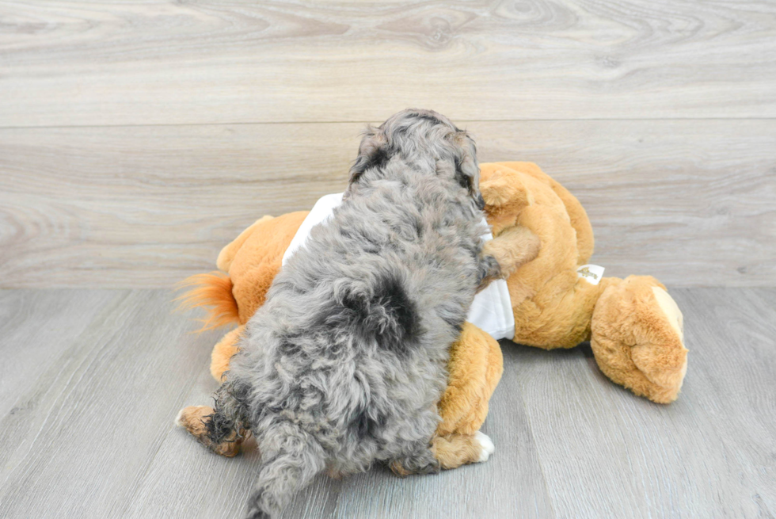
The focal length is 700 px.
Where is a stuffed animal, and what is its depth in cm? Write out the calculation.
Position in the image: (532, 289)
Opposite edges: (188, 281), (679, 317)
Span in the image = sqrt((679 - 188)^2 + (317 - 281)^2) = 492 px
Actual span: about 42.0 cm
Depth = focal length * actual span / span in the image = 700 * 42.0 / 492 = 59.8 cm
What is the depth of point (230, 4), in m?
0.669
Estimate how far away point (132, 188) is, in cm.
73.9
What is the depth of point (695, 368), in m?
0.632
